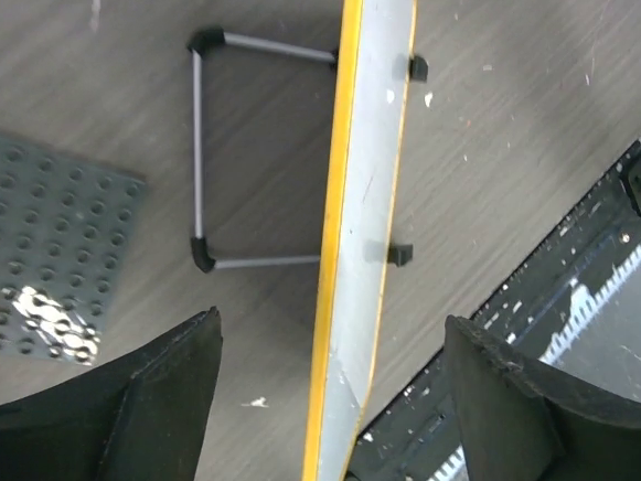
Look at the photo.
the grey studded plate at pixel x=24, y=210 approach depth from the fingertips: 11.9 centimeters
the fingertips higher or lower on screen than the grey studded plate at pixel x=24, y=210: Lower
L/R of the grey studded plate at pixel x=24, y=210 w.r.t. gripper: Left
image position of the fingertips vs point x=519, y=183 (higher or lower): Lower
